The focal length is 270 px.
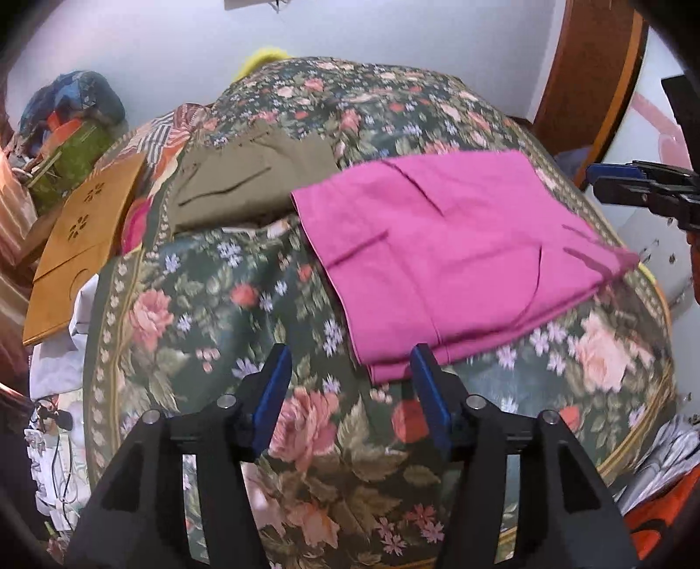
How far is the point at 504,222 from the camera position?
17.8 centimetres

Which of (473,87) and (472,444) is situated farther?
(473,87)

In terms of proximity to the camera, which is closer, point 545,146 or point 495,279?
point 495,279

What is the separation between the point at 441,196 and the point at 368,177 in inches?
2.49

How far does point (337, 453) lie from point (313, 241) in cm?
14.3

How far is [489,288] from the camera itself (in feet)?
0.465

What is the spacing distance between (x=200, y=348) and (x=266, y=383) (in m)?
0.122

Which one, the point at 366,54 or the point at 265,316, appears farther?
the point at 366,54

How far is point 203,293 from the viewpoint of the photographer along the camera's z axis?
198mm

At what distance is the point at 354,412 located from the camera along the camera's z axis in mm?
148

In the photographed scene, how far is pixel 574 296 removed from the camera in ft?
0.440

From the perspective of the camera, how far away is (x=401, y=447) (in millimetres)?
123

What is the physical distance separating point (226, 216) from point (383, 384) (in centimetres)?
22.1

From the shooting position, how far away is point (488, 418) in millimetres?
65

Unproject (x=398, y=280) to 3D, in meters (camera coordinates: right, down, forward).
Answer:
(0.028, -0.001, 0.156)

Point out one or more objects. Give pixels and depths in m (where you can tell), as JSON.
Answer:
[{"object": "floral bedspread", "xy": [210, 315], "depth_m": 0.189}, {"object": "tan cardboard sheet", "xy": [83, 236]}]

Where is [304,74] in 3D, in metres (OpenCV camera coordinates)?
(-0.114, -0.511, 0.509)

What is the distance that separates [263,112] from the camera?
0.455m
